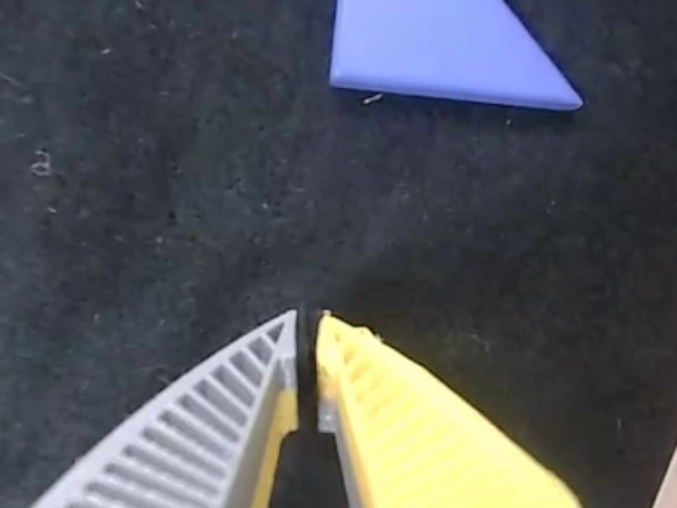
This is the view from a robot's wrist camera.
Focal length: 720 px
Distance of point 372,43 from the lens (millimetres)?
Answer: 140
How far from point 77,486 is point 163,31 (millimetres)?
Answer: 91
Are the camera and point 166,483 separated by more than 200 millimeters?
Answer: No.
